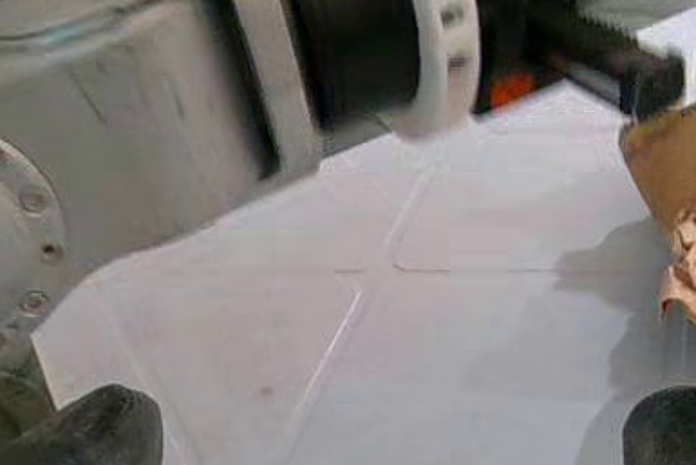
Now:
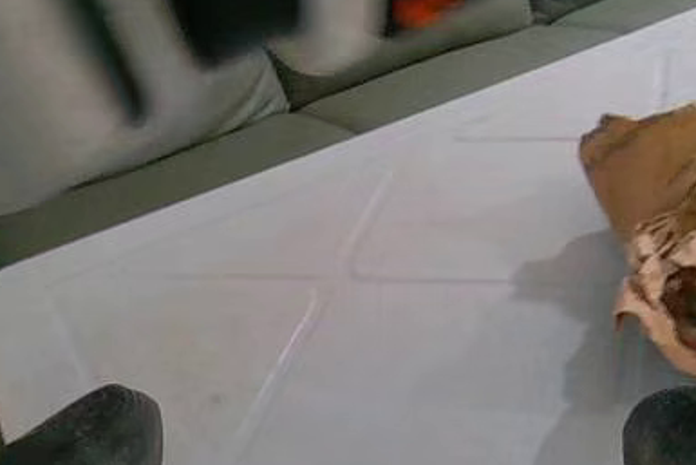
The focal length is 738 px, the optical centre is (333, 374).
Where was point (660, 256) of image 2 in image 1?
out of view
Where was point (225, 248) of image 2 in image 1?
[270, 244]
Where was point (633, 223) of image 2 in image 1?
[676, 211]
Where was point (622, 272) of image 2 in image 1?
[667, 260]
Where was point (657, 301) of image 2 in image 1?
out of view
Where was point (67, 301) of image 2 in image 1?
[120, 298]
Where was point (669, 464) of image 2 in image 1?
on the gripper
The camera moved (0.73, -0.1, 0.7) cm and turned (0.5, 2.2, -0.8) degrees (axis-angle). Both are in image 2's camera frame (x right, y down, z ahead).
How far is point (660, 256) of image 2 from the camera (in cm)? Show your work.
Match in image 1: out of view, so can't triangulate
Depth ≈ 22.3 cm
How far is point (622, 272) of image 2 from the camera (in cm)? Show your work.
Match in image 1: (667, 260)
Lens distortion: small
Without the rotation = (667, 260) rotated by (-0.5, -2.2, 0.8) degrees = (635, 273)
Disparity in x = 635 − 622 = 13 px
Pixels from centre = 635 − 333 = 302 px
Depth = (focal length × move right − pixels from centre × move ahead) / disparity = (738 × 0.73 − 302 × 0.7) / 13 = (538.74 − 211.4) / 13 = 327.34 / 13 = 25.2 cm
